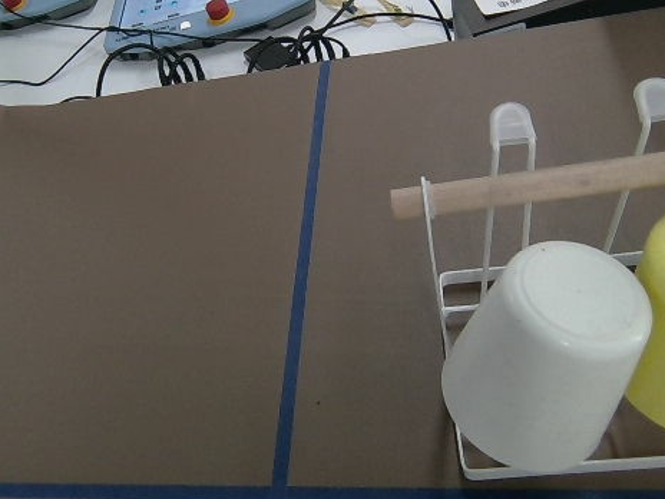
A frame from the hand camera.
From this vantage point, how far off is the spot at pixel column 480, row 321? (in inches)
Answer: 11.2 in.
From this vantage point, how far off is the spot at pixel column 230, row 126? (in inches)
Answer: 23.9 in.
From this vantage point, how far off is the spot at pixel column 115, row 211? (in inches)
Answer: 22.7 in.
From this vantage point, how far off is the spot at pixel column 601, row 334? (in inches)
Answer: 9.8 in.
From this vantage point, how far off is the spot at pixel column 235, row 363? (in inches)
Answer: 18.2 in.
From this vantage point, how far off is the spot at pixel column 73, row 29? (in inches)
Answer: 38.2 in.
